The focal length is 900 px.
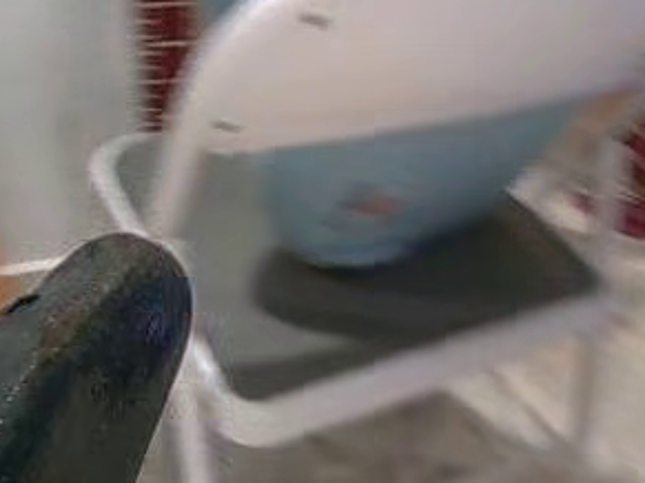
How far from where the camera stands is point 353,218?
26.47 inches

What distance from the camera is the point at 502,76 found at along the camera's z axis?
1.840 ft

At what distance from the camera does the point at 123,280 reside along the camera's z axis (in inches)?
3.43

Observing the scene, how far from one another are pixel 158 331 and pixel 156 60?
1.04 metres

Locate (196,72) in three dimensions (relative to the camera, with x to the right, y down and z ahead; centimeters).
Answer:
(-6.4, -8.7, 46.7)

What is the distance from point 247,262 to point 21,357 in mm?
675

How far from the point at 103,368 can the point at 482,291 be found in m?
0.71

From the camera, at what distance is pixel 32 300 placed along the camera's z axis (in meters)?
0.08

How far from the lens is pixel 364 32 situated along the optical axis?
0.46m

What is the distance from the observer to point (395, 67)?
504 mm

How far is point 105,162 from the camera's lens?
828 millimetres

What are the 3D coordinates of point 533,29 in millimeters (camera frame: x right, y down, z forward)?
(125, -125, 527)

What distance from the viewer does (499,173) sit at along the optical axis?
75.6 centimetres

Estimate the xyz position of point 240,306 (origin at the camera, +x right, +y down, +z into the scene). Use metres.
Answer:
(-0.063, 0.051, 0.700)

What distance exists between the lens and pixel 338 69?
19.10 inches
